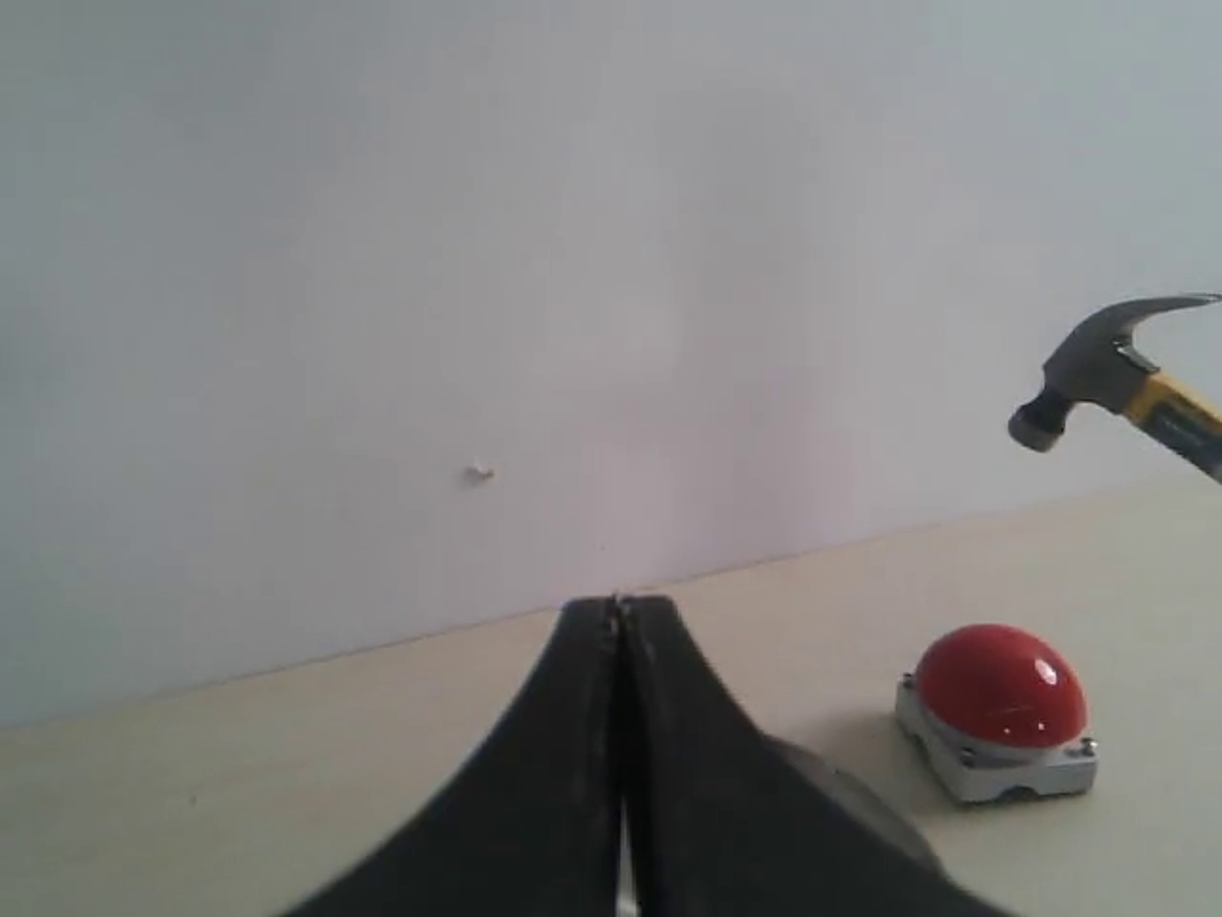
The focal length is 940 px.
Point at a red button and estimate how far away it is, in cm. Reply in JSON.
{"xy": [995, 682], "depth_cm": 51.6}
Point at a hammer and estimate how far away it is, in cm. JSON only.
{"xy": [1096, 367], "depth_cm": 44.7}
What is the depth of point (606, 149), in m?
0.611
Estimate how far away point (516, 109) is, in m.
0.584
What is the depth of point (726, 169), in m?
0.643
